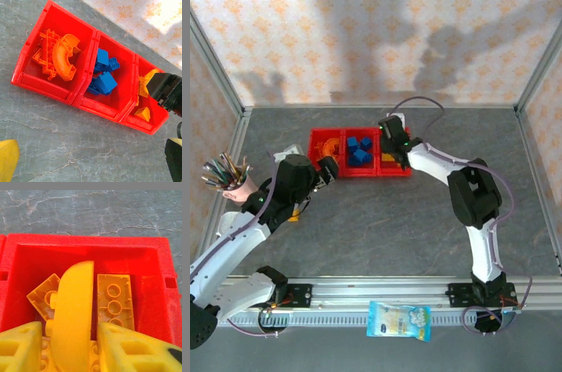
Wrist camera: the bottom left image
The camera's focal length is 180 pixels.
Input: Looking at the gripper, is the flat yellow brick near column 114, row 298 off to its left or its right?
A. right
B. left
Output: A
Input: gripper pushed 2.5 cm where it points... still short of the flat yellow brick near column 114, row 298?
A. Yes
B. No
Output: A
